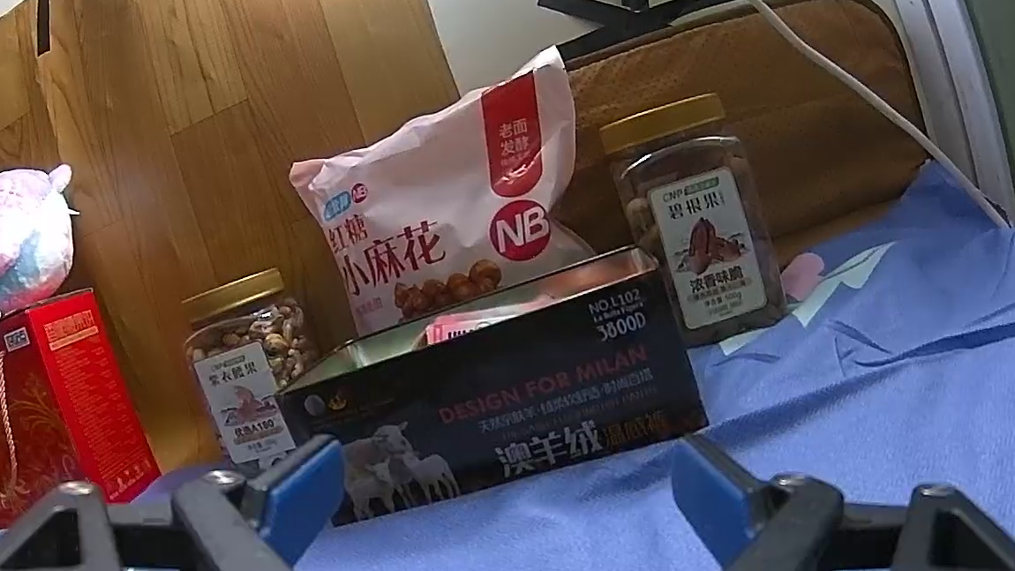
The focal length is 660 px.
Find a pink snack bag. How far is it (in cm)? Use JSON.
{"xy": [436, 215], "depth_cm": 47.6}
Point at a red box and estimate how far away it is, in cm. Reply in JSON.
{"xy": [44, 383], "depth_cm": 46.3}
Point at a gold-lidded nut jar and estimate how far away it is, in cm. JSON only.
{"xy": [681, 171], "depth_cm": 42.2}
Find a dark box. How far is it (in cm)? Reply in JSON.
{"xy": [589, 375], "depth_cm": 30.3}
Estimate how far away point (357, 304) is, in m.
0.512
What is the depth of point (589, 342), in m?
0.300
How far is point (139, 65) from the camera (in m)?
0.542
